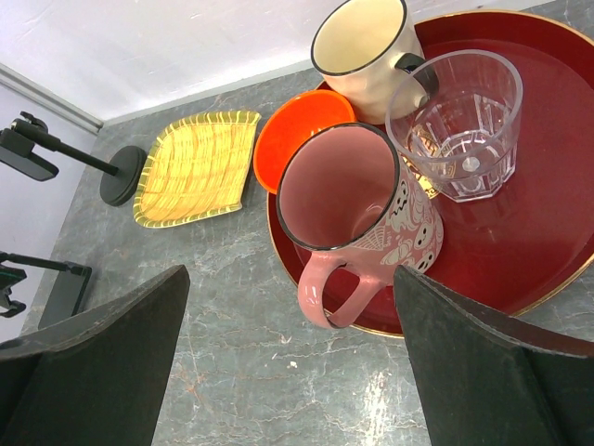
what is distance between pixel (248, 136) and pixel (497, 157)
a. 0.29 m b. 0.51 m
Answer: a
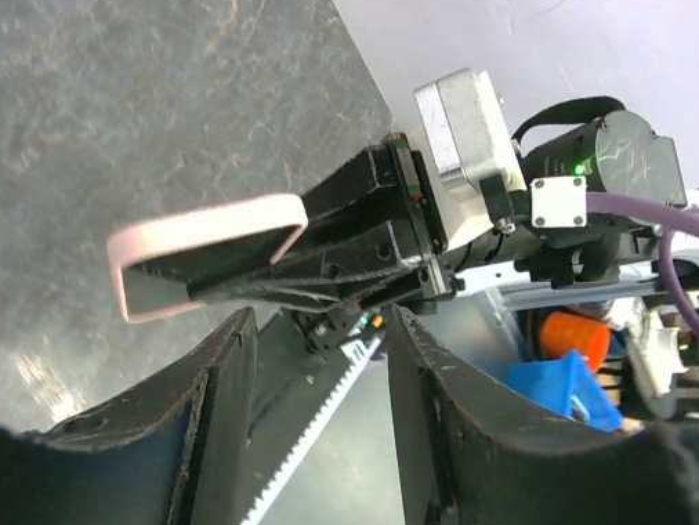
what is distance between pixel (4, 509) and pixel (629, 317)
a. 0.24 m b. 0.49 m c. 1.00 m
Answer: c
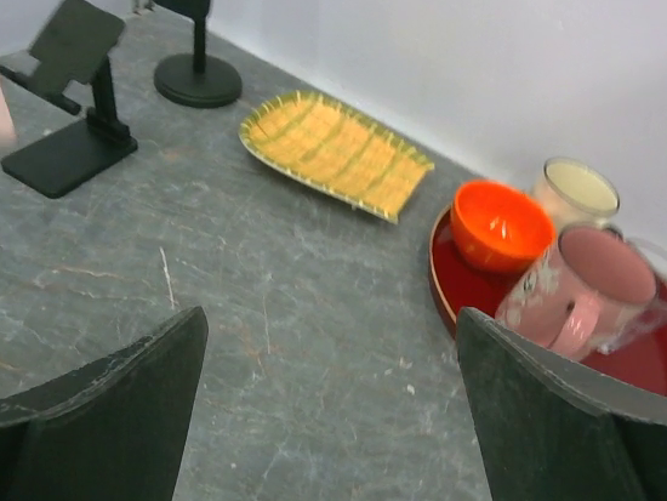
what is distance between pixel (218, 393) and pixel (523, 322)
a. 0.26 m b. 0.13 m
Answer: a
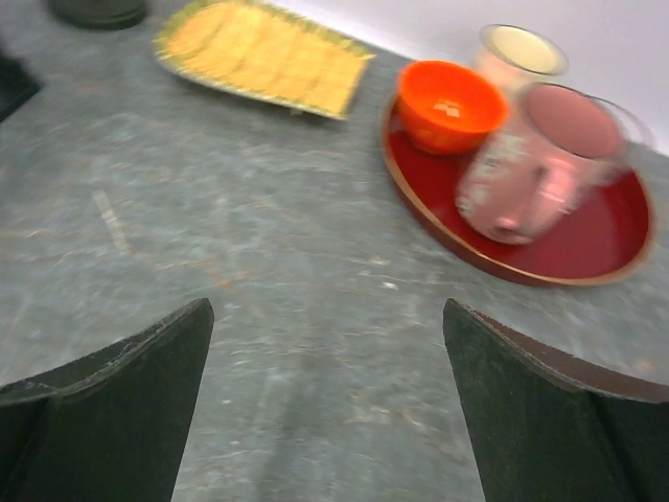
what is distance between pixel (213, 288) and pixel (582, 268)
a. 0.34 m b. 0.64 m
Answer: a
